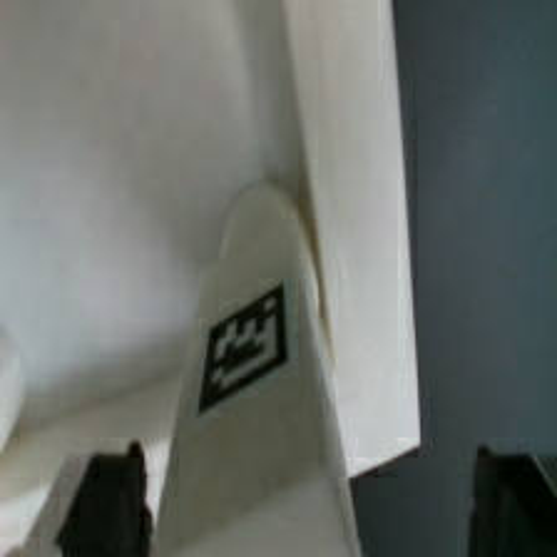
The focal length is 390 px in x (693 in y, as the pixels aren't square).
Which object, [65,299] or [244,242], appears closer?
[244,242]

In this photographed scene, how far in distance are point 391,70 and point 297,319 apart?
5.3 cm

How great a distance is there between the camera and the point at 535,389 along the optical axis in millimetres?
176

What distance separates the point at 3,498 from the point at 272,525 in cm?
13.8

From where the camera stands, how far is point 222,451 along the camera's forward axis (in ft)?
0.235

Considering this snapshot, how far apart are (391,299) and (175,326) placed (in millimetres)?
84

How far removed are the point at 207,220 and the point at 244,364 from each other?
69 mm

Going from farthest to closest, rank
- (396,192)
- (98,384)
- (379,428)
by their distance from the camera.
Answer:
(98,384) > (379,428) > (396,192)

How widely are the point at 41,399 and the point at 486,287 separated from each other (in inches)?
7.24

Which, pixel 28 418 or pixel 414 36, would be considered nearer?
pixel 414 36

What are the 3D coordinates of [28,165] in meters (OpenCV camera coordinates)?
(-0.089, -0.021, 0.138)

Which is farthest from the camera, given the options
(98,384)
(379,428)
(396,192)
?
(98,384)

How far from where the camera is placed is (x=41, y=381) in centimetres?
15.9

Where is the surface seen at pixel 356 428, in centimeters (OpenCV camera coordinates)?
(2.6, 3.1, 14.0)

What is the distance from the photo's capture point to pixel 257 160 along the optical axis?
143mm

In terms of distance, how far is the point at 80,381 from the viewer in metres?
0.160

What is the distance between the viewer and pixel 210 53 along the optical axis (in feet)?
0.437

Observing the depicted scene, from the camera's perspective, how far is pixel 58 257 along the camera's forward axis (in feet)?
0.481

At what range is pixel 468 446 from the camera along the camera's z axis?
0.181m

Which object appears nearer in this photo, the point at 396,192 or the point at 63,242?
the point at 396,192

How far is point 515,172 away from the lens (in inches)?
5.97

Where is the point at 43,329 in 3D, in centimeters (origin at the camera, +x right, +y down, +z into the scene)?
(-9.3, 1.2, 15.3)
